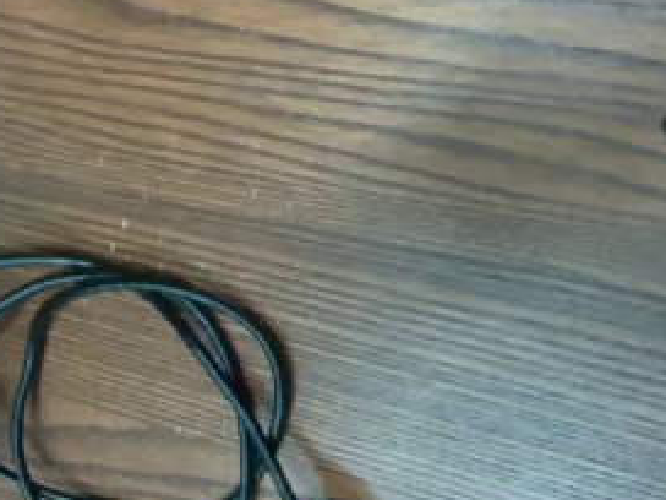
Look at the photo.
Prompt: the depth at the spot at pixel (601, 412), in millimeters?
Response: 237 mm

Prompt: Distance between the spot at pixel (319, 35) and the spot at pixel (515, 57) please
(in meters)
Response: 0.057 m

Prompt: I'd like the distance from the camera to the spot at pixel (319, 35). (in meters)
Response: 0.235 m

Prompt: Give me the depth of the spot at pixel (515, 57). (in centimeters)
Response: 21.7 cm

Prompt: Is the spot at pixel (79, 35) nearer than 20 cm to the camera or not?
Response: no

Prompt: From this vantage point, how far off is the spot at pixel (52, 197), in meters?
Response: 0.286 m

